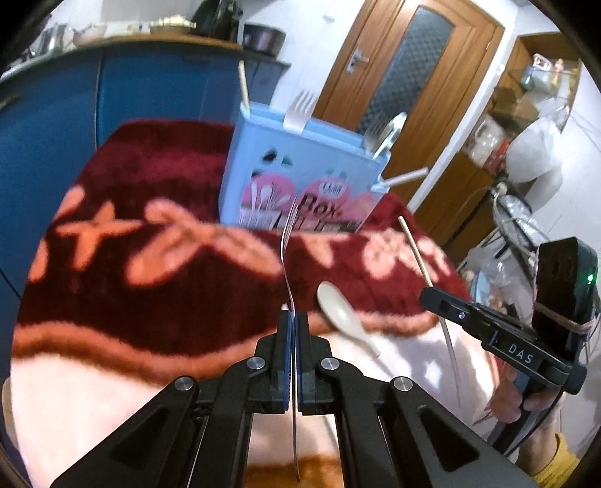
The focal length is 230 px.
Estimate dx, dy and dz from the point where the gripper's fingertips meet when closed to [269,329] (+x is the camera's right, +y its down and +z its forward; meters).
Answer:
(-0.019, 0.019, 0.037)

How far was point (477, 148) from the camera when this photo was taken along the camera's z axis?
2.852ft

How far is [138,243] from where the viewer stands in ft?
0.56

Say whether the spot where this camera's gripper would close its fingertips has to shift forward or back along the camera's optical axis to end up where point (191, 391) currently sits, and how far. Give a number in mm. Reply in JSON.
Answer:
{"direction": "back", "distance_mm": 70}

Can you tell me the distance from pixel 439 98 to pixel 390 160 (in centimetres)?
57.1

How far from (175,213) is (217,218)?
4.9cm

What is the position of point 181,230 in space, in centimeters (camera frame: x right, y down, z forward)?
(-10.6, -2.5, 19.7)

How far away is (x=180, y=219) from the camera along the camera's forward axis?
231 millimetres

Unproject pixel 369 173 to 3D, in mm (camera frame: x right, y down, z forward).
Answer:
(77, -88, 224)

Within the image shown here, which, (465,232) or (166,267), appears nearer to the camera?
(166,267)

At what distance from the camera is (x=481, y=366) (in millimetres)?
210

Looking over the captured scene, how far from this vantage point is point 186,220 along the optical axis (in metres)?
0.23

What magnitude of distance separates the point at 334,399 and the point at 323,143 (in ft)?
0.61

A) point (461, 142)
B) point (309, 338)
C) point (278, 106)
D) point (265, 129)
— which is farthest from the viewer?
point (278, 106)

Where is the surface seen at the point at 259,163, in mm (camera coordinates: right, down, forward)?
(-31, -80, 187)

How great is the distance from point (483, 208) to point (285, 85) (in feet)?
4.42

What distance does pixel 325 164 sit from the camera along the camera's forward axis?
0.20 metres

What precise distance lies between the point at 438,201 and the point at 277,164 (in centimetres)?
128.9

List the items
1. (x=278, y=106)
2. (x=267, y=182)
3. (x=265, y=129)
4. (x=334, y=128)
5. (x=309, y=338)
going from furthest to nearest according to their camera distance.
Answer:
(x=278, y=106) > (x=334, y=128) > (x=267, y=182) > (x=265, y=129) > (x=309, y=338)

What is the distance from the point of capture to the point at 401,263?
288 millimetres

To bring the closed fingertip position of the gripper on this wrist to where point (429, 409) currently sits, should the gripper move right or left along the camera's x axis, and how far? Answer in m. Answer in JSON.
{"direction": "right", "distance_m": 0.041}

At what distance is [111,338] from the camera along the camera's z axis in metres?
0.12

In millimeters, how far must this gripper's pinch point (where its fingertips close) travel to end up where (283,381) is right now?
59

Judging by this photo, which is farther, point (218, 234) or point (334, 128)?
point (334, 128)

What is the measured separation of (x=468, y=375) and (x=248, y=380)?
27.7 cm

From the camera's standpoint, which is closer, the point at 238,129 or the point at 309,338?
the point at 309,338

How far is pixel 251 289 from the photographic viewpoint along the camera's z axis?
185 millimetres
